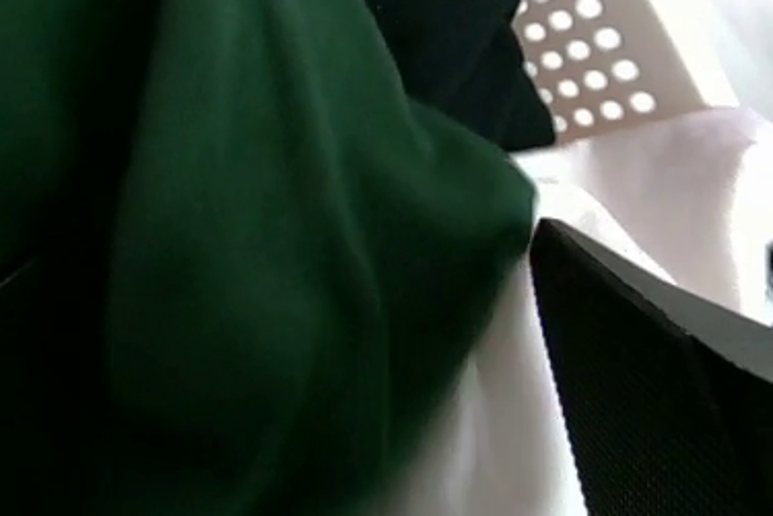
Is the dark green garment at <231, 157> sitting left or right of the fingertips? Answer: I'd say left.
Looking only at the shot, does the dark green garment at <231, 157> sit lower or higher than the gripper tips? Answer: The dark green garment at <231, 157> is higher in the shot.
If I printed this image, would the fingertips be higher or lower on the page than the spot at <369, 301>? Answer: The fingertips are higher in the image.
